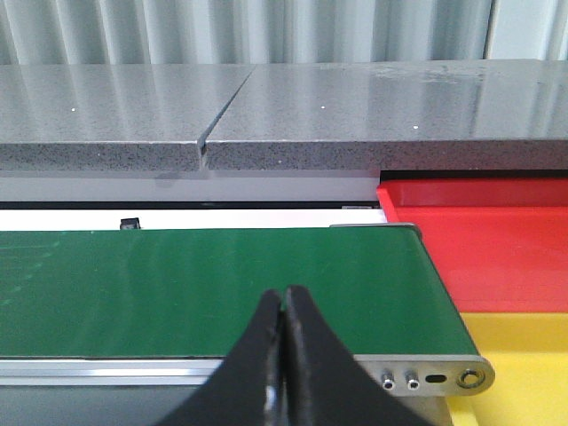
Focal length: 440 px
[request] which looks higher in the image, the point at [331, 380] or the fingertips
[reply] the fingertips
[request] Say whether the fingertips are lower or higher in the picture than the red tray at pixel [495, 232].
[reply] lower
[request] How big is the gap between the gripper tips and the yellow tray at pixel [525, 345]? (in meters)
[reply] 0.294
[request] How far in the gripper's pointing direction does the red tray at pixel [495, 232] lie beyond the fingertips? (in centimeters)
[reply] 35.7
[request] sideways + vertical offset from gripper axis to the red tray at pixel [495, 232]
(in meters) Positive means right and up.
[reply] (+0.236, -0.135)
